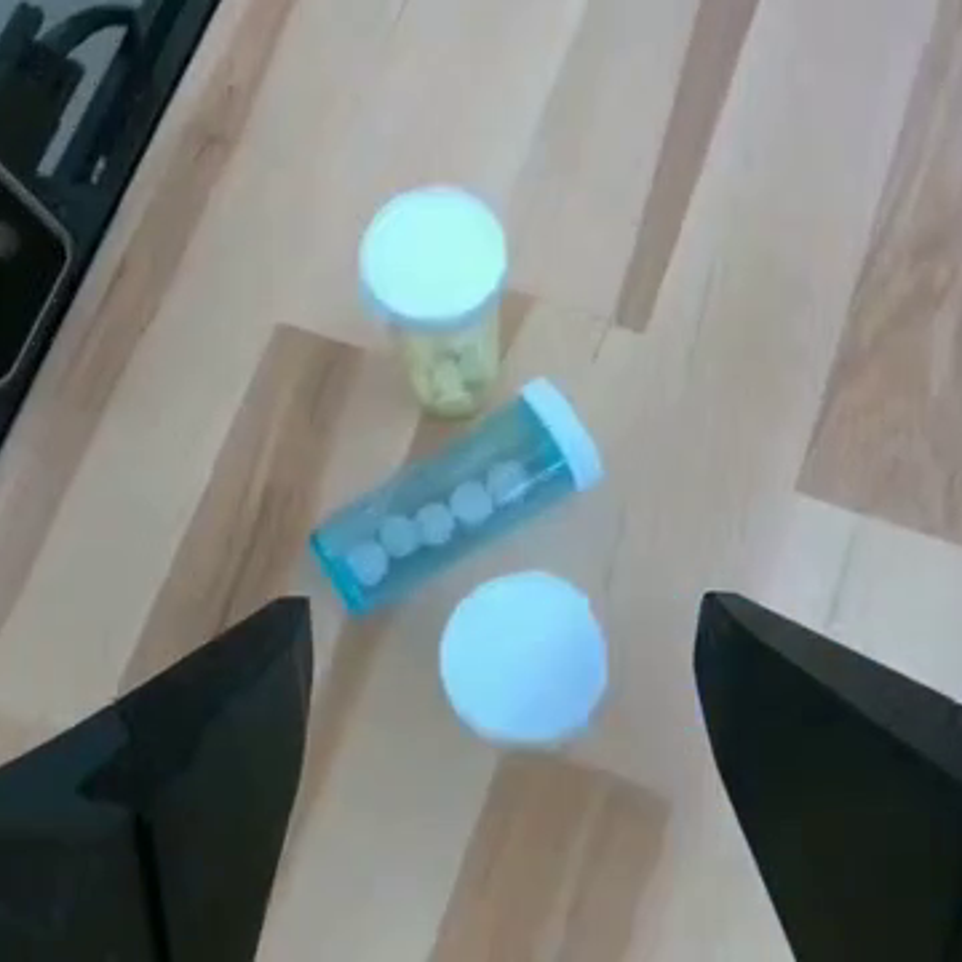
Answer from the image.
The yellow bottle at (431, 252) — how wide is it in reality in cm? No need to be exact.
2

